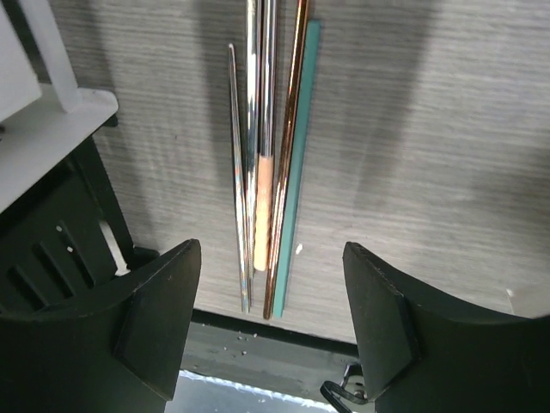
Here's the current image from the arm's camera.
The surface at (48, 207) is 5 cm above the table.
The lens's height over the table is 12 cm.
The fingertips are 3 cm off the table.
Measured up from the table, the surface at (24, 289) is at 7 cm.
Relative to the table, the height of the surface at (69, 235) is 4 cm.
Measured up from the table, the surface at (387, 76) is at 0 cm.
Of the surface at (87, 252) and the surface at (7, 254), the surface at (87, 252) is lower.
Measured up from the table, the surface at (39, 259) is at 6 cm.
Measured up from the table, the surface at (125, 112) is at 0 cm.
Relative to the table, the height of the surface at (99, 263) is 4 cm.
